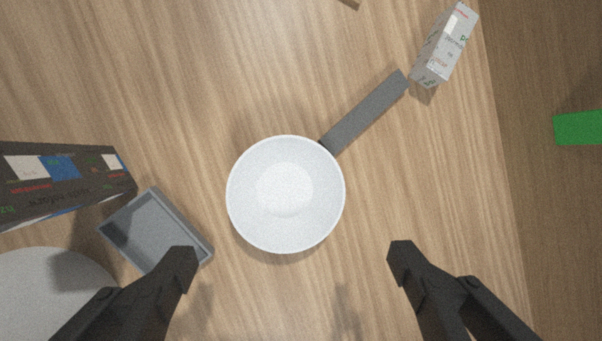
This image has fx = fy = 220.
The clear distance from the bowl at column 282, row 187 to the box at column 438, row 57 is 100 mm.
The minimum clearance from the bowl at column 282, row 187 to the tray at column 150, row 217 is 33 mm.
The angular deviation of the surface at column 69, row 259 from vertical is 3°.
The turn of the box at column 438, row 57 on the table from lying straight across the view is 63°.
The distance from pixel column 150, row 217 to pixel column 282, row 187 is 97 mm.
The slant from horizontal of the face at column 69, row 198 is 90°.
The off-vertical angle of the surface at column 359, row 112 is 90°.
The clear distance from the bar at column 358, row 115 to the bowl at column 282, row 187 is 14 mm.
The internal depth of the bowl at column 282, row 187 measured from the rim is 20 mm.
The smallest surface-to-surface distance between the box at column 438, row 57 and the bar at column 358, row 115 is 8 mm.
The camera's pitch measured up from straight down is 11°.
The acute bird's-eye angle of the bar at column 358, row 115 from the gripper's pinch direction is 41°.
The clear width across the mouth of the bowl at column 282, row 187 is 79 mm.
